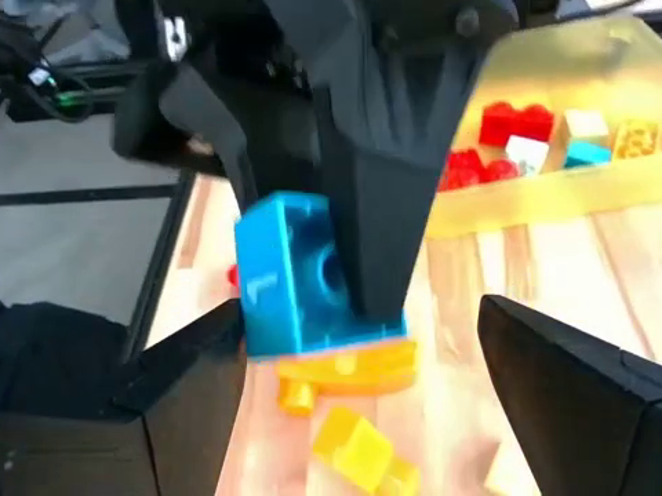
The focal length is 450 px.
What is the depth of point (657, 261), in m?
0.346
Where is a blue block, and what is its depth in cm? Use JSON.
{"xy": [299, 318], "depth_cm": 8.7}
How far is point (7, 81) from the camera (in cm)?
53.3
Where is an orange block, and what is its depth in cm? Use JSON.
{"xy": [370, 371], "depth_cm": 29.5}
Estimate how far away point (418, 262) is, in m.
0.375
